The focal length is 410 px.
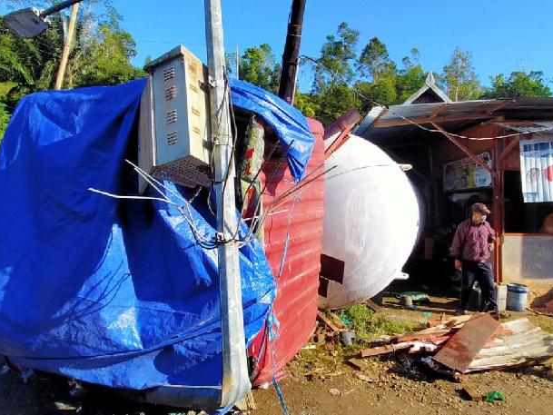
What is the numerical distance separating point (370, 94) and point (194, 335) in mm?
31850

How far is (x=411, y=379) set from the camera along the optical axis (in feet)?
14.6

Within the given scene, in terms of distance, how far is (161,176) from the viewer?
272 centimetres

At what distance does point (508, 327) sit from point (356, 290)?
80.5 inches

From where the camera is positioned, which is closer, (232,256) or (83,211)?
(232,256)

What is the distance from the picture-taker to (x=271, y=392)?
154 inches

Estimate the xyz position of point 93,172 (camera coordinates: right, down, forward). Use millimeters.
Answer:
(-1356, -263, 3031)

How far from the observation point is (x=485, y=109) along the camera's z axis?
8.09 metres

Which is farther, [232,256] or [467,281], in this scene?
[467,281]

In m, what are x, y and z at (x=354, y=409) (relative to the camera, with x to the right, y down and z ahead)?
(0.71, 1.85, 3.81)

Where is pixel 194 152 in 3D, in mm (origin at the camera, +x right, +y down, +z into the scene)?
(-471, -319, 2365)

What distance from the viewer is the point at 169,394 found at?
2.90m

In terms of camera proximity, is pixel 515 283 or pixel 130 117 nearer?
pixel 130 117

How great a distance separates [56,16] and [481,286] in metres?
28.4

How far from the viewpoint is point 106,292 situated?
9.24 ft

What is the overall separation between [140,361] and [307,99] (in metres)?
29.3

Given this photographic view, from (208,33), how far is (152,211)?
4.39 ft

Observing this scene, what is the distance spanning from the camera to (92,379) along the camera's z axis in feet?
9.29

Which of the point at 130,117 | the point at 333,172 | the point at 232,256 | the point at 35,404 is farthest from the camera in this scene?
the point at 333,172

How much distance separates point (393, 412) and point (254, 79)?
3209cm

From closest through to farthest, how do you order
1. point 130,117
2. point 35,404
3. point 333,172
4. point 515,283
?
point 130,117, point 35,404, point 333,172, point 515,283

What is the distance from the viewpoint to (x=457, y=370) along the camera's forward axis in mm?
4442

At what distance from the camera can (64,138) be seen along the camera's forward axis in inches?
127
